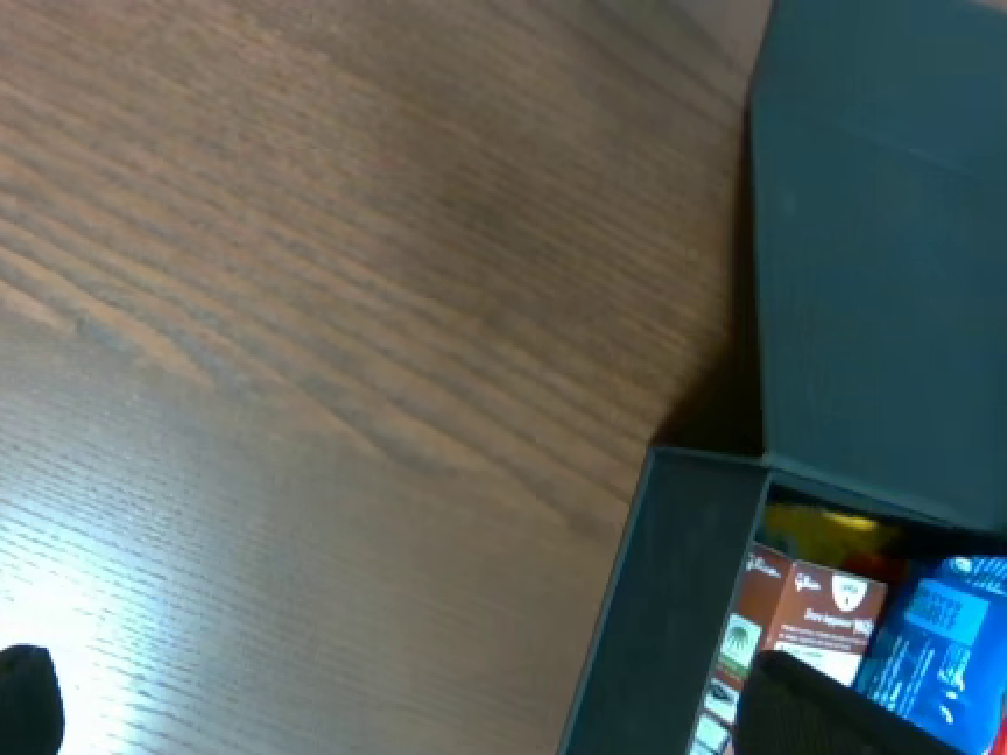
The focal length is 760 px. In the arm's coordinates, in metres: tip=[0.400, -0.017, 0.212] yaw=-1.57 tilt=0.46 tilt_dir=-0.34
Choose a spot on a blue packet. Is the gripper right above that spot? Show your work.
Blue packet: at (963, 625)
Going straight down, the gripper lands at: (299, 488)
Offset right in the image ≈ 0.227 m
Offset up in the image ≈ -0.039 m
Image right, in the arm's axes = (cos(yaw), sin(yaw)) = (cos(-1.57), sin(-1.57)) = (0.001, -1.000)
Image up, in the arm's axes = (-sin(yaw), cos(yaw)) = (1.000, 0.001)
Move = offset right × image right + offset up × image up = 0.227 × (0.001, -1.000) + (-0.039) × (1.000, 0.001) = (-0.039, -0.227) m
Goal = tip + move = (0.400, -0.017) + (-0.039, -0.227) = (0.361, -0.244) m
Distance to move = √((-0.039)² + (-0.227)²) = 0.230 m
Lined up (within 0.02 m)? 0.230 ≥ 0.02, so no
